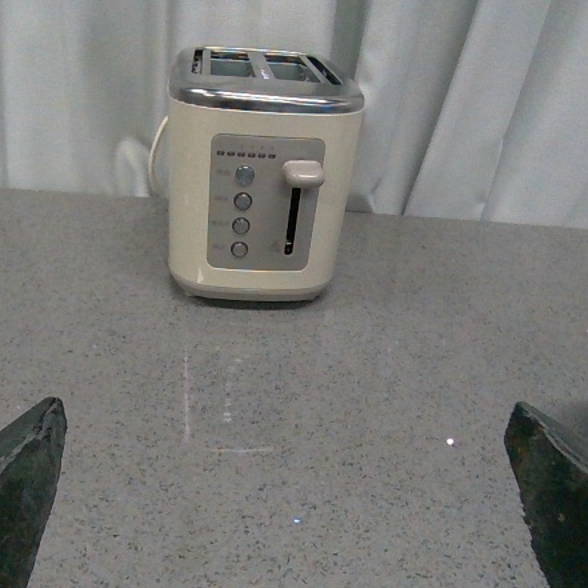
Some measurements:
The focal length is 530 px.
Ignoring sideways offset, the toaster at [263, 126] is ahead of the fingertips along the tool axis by 33.1 cm.
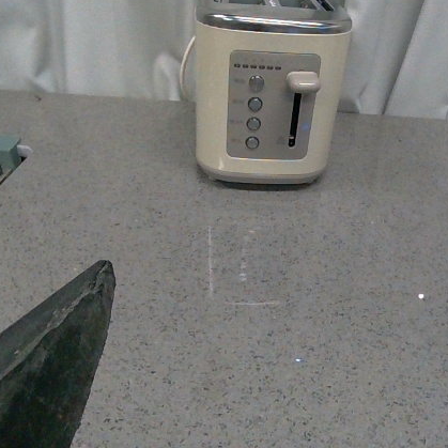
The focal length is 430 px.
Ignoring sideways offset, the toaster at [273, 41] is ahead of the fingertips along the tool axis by 33.1 cm.
